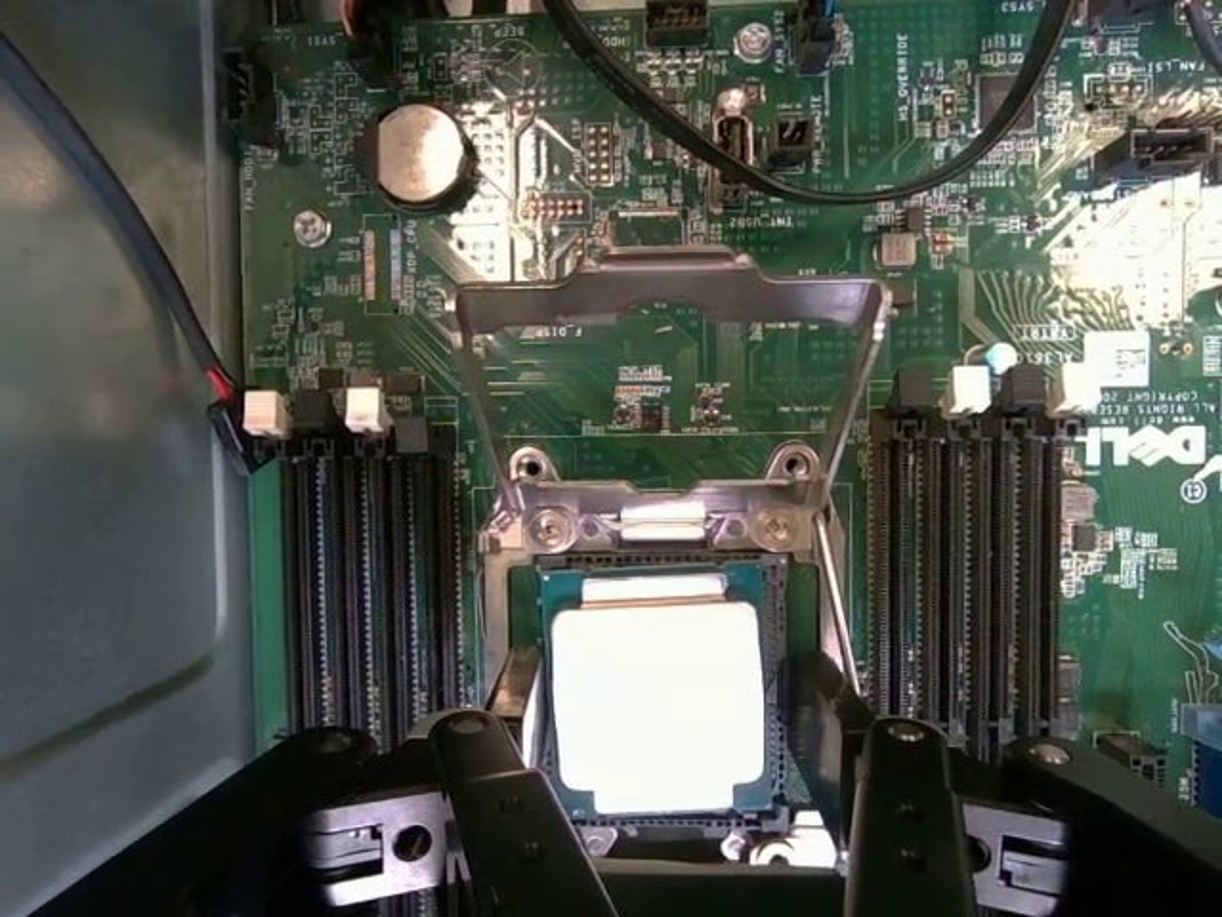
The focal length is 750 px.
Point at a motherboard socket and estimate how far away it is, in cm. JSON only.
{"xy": [518, 575], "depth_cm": 16.1}
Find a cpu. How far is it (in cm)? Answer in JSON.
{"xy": [659, 703], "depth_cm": 15.4}
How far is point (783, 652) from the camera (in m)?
0.156
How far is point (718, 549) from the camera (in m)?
0.156
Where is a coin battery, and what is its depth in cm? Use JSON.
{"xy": [421, 155], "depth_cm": 15.7}
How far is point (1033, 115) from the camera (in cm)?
15.4
